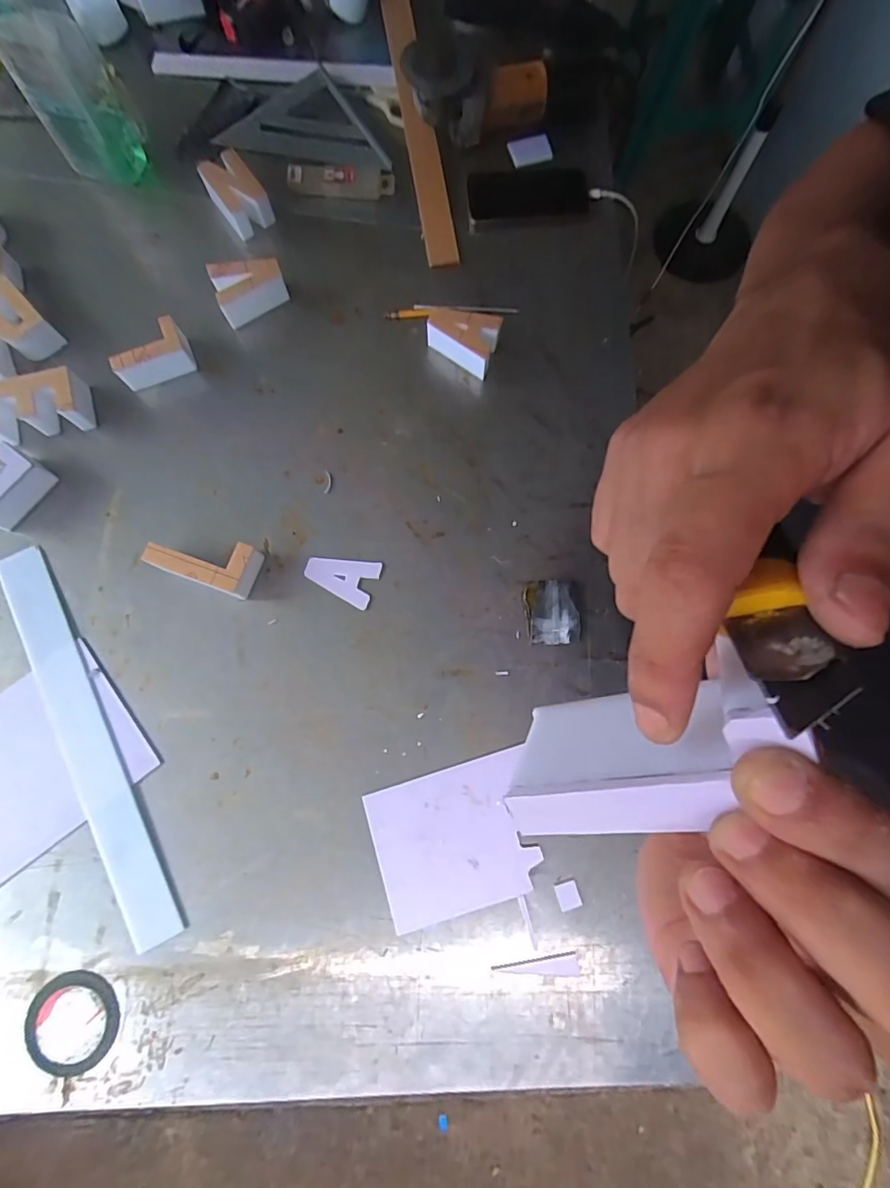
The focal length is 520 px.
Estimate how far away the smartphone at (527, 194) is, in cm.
73.0
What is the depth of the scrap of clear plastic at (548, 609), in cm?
58.8
